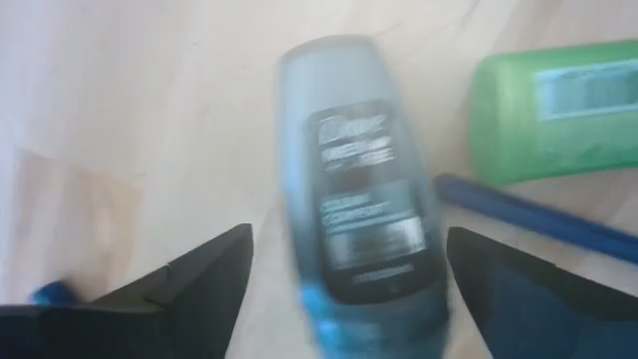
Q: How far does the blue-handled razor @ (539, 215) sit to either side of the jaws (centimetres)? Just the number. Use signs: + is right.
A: +10
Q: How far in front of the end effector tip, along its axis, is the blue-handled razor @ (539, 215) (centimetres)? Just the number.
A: 5
